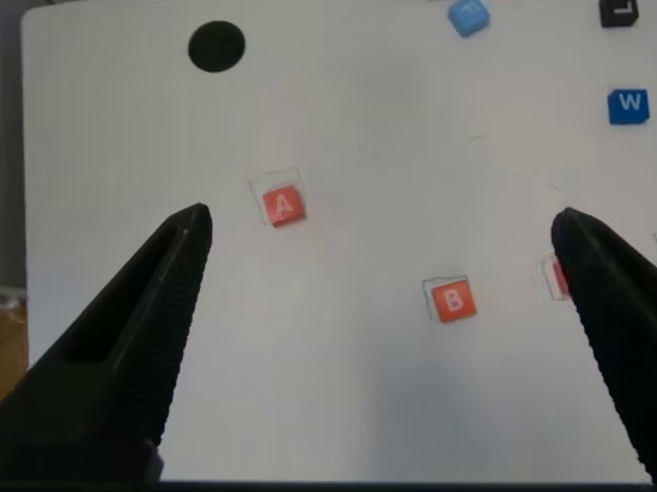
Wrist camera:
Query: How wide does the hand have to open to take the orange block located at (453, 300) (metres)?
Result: 0.032 metres
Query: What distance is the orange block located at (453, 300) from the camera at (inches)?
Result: 15.3 inches
